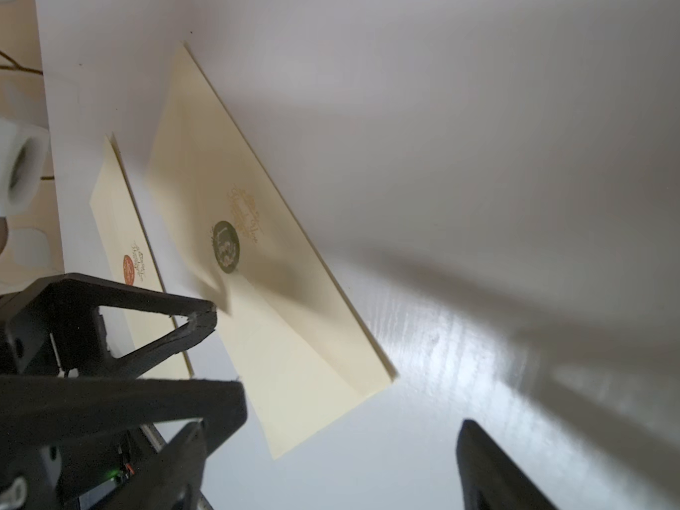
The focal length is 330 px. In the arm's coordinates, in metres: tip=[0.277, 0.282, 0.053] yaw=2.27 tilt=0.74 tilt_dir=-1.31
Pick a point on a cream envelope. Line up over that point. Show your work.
Cream envelope: pixel (306, 361)
Where the gripper would land: (407, 373)
Error right in the image ≈ -0.054 m
Error up in the image ≈ -0.013 m (measured parallel to the ground, though from here the point appears above the landing spot)
Image right, in the arm's axes = (cos(yaw), sin(yaw)) = (cos(2.27), sin(2.27)) = (-0.644, 0.765)
Image up, in the arm's axes = (-sin(yaw), cos(yaw)) = (-0.765, -0.644)
Move = error right · image right + error up · image up = -0.054 · (-0.644, 0.765) + (-0.013) · (-0.765, -0.644) = (0.045, -0.033) m
Goal = tip + move = (0.277, 0.282) + (0.045, -0.033) = (0.322, 0.249) m
Distance to move = √(0.045² + (-0.033)²) = 0.056 m
Lined up already (within 0.02 m)? 0.056 ≥ 0.02, so no
